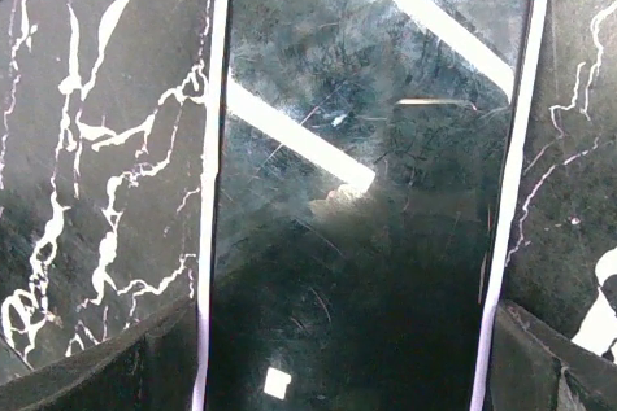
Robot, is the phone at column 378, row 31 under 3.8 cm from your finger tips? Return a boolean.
false

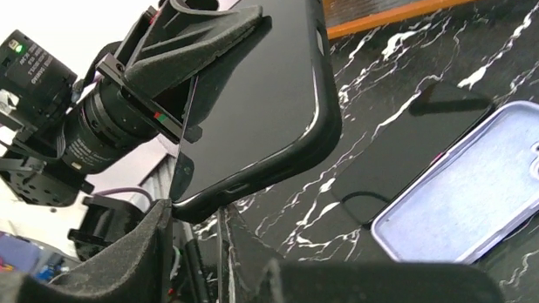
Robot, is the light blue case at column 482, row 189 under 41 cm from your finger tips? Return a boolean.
true

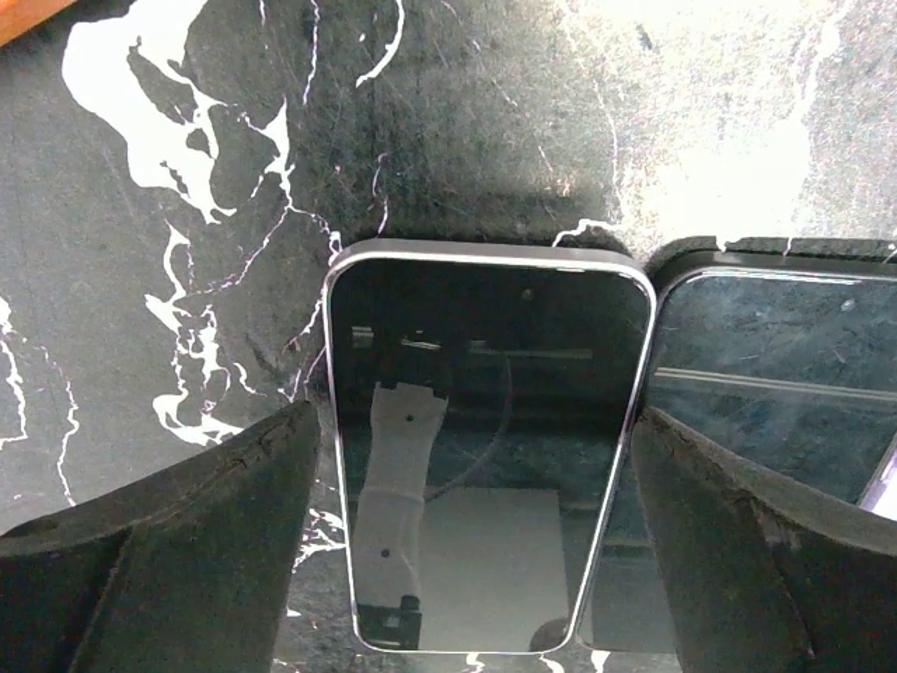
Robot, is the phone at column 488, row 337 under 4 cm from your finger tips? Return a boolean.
true

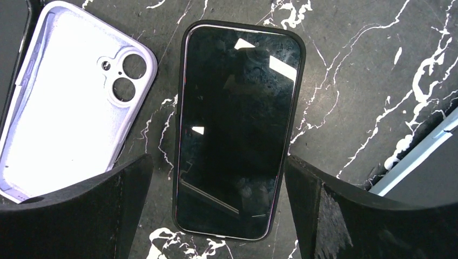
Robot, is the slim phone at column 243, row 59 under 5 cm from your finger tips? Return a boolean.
false

